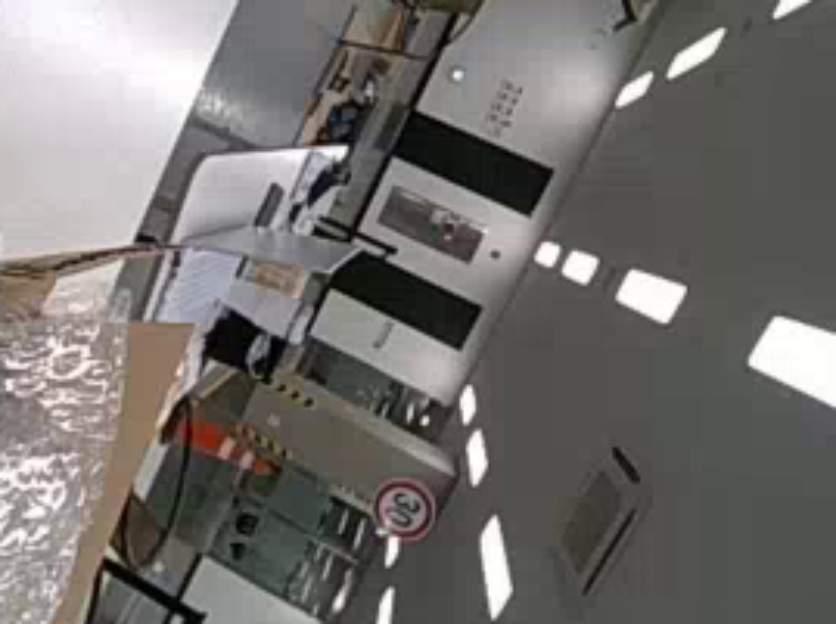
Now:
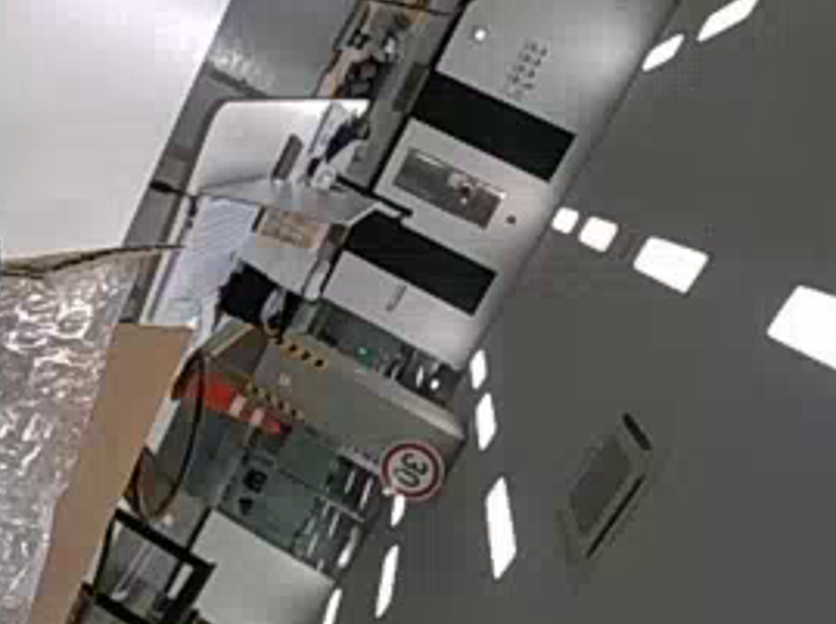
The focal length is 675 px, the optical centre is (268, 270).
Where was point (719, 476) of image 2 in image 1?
[709, 508]
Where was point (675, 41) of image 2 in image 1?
[646, 80]
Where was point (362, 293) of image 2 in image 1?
[349, 331]
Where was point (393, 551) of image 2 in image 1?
[388, 593]
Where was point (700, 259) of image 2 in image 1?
[680, 290]
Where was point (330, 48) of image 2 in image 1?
[312, 92]
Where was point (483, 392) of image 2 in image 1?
[473, 428]
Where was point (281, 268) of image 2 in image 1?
[265, 314]
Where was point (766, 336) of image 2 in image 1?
[746, 367]
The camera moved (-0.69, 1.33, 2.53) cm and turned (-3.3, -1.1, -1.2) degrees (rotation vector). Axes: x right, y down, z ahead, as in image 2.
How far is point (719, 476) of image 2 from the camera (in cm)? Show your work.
In image 1: (709, 508)
Lens distortion: small
Without the rotation = (709, 508) rotated by (3.3, 1.1, 1.2) degrees = (714, 477)
Shift in x = 714 - 719 = -5 px, too small to triangulate
Depth: about 300.2 cm
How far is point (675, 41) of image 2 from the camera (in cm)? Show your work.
In image 1: (646, 80)
Lens distortion: small
Without the rotation = (646, 80) rotated by (3.3, 1.1, 1.2) degrees = (675, 43)
Shift in y = 43 - 41 = 2 px, too small to triangulate
Depth: about 796.2 cm
